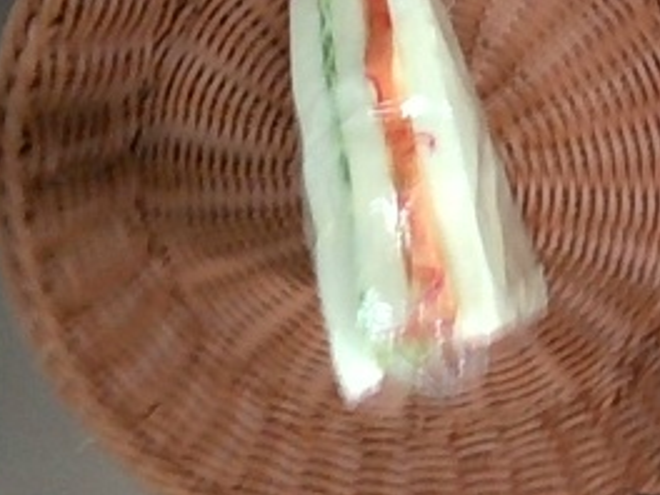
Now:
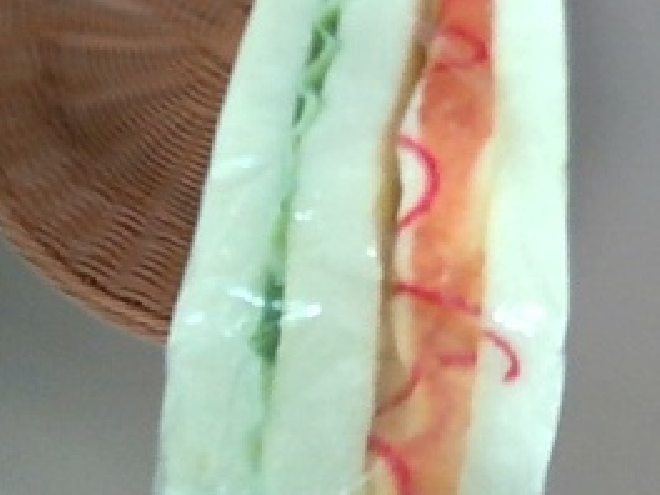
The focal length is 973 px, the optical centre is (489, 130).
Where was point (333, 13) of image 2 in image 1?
moved
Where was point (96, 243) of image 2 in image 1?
[246, 460]
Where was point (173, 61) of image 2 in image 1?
hidden
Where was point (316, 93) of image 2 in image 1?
moved
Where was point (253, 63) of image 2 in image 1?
moved
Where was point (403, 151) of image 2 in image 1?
moved
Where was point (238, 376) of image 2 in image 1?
moved
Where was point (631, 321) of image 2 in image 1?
out of view
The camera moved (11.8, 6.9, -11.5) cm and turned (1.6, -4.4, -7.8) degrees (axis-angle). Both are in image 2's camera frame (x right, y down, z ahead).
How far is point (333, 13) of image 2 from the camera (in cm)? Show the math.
Same point in image 1: it moved, so can't triangulate
Depth by eye ≈ 14.1 cm
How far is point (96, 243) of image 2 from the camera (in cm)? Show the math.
Same point in image 1: (246, 460)
Lens distortion: small
Corrected for the turn = (246, 460) rotated by (-1.6, 4.4, 7.8) degrees = (278, 453)
Disparity in y = 453 - 243 = 210 px
Pixels from centre = 453 - 130 = 323 px
Depth = (focal length * move down - pixels from centre * move ahead) / disparity = (973 * 6.9 - 323 * (-11.5)) / 210 = (6713.7 - (-3714.5)) / 210 = 10428.2 / 210 = 49.7 cm
